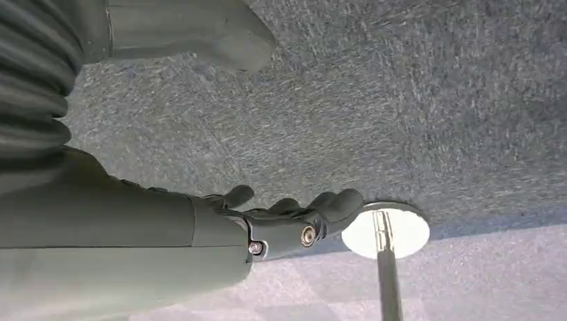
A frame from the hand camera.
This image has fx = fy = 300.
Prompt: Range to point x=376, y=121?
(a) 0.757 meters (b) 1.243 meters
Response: (a) 0.757 meters

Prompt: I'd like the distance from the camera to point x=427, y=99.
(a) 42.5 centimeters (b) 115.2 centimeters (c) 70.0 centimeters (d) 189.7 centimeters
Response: (c) 70.0 centimeters

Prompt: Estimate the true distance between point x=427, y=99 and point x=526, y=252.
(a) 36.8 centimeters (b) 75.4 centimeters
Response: (b) 75.4 centimeters

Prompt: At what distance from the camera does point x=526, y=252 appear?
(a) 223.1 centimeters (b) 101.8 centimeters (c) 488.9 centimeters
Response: (b) 101.8 centimeters

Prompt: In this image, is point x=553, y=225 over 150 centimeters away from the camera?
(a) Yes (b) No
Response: (b) No

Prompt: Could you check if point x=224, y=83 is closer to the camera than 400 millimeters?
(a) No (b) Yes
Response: (a) No

